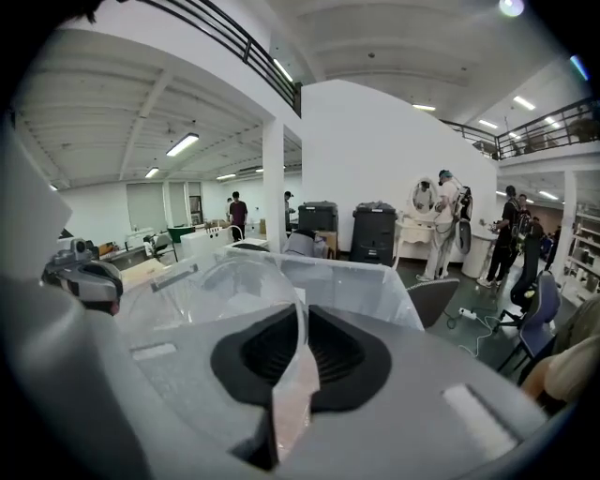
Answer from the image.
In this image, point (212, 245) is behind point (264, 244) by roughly 6 ft.
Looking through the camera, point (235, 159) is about 13 ft away.
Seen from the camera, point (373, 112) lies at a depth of 6 ft.
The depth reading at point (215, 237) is 13 ft.
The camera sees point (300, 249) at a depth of 5 ft.
